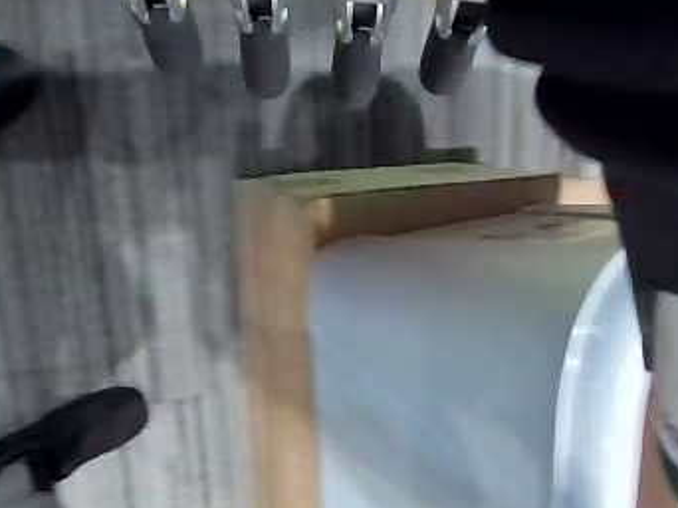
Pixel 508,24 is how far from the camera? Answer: 0.072 metres
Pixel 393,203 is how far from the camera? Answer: 0.582 metres
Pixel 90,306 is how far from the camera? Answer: 0.609 metres
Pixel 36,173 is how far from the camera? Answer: 0.568 metres
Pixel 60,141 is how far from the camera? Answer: 0.573 metres
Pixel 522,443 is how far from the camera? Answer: 0.338 metres
